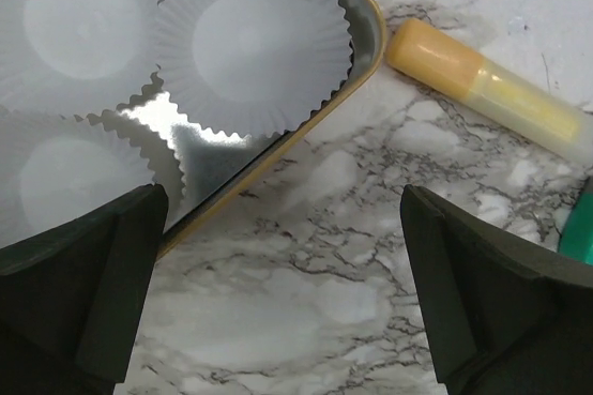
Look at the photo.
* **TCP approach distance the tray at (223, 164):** 37 mm
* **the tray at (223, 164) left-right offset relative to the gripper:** left: 29 mm
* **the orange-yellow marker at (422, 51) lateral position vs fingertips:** right: 61 mm
